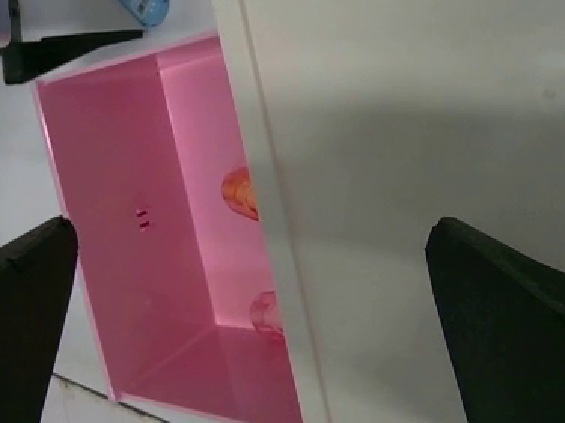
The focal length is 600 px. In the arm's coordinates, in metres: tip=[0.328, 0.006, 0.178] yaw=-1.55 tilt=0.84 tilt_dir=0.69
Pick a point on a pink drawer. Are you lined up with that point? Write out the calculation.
Pink drawer: pixel (142, 128)
Spot straight below the gripper: (321, 193)
Offset right in the picture ≈ -0.130 m
Offset up in the picture ≈ -0.003 m
Picture right, in the arm's axes = (cos(yaw), sin(yaw)) = (cos(-1.55), sin(-1.55)) = (0.021, -1.000)
Picture up, in the arm's axes = (-sin(yaw), cos(yaw)) = (1.000, 0.021)
Move = offset right · picture right + offset up · picture up = -0.130 · (0.021, -1.000) + (-0.003) · (1.000, 0.021) = (-0.006, 0.130) m
New position = tip + move = (0.328, 0.006) + (-0.006, 0.130) = (0.322, 0.136) m
Distance to move = √((-0.006)² + 0.130²) = 0.130 m
Lined up (within 0.02 m)? 0.130 ≥ 0.02, so no
